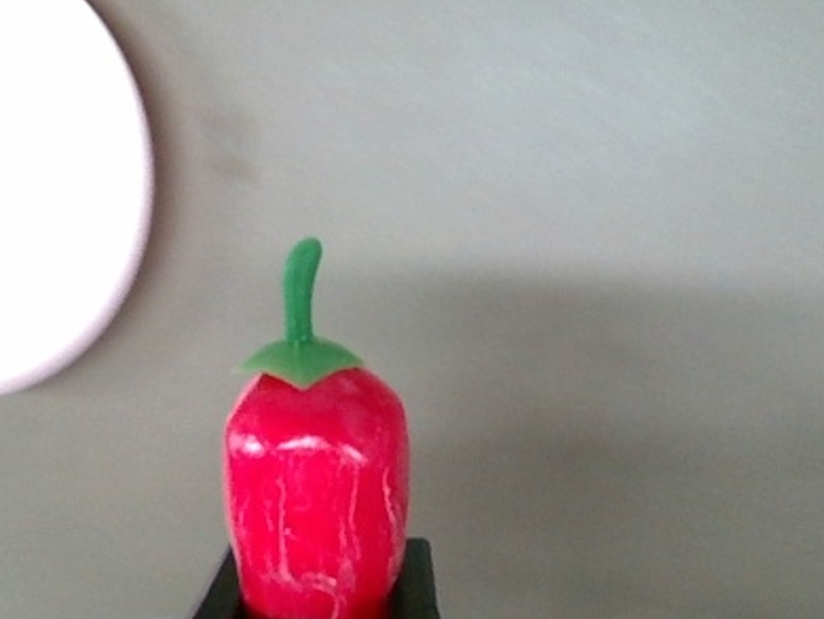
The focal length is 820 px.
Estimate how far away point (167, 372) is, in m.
0.362
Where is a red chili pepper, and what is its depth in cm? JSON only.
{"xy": [315, 434], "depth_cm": 12.5}
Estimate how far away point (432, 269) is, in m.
0.333
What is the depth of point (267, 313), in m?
0.349
